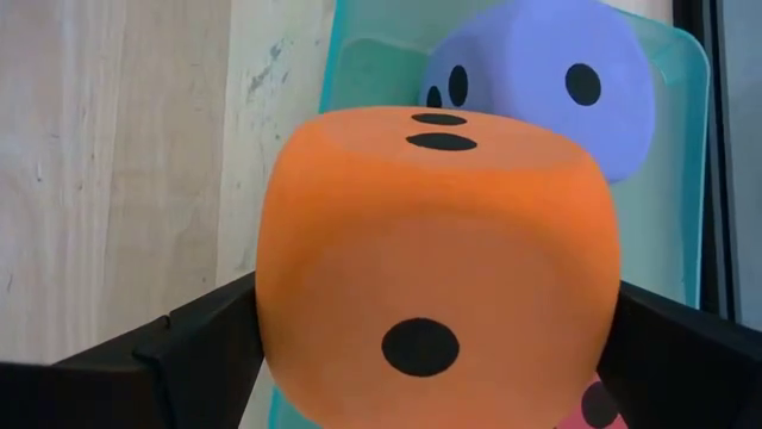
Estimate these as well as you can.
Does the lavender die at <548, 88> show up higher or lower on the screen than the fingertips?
higher
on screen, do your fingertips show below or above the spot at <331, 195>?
below
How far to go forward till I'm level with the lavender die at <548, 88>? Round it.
5 cm
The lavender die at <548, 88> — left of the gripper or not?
no
